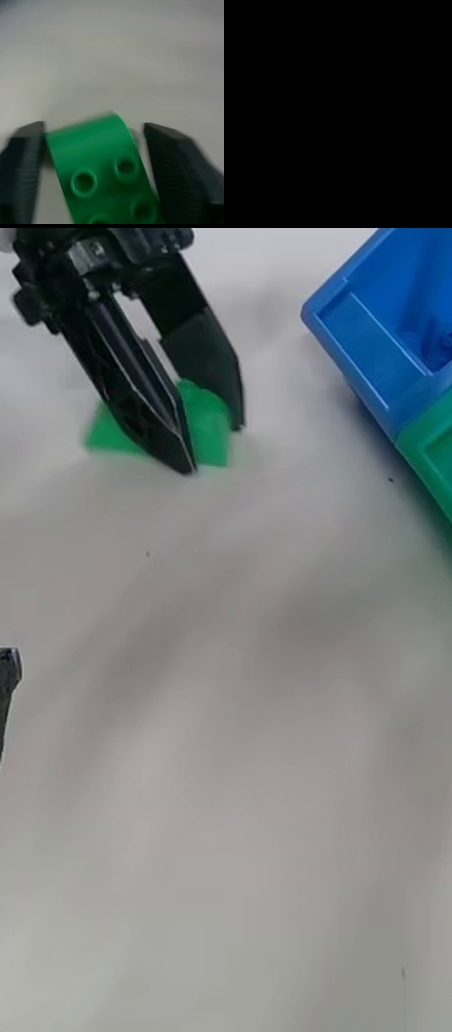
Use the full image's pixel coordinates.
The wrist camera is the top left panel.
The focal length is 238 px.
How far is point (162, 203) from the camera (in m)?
0.08
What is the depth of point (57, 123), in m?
0.10
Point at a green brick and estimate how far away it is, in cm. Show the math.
Pixel: (106, 176)
Endpoints: (68, 206), (148, 179)
Size in pixels = √((148 − 68)² + (206 − 179)²) = 84 px
True size ≈ 3.0 cm
Depth = focal length × true size ÷ size in pixels = 238 × 3.0 ÷ 84 = 8.5 cm
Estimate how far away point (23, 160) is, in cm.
7.1
